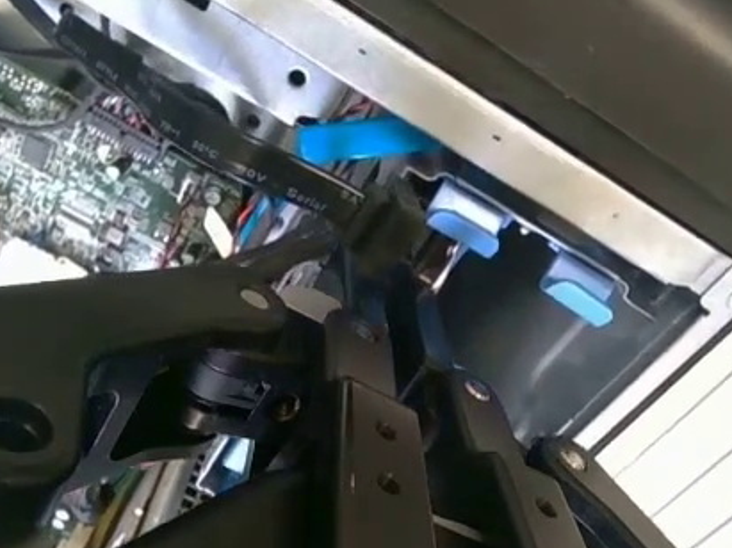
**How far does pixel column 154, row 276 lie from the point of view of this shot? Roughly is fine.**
0.10 m or so.

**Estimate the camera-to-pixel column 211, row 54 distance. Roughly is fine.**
0.19 m.

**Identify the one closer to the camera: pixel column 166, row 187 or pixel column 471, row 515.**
The closer one is pixel column 471, row 515.

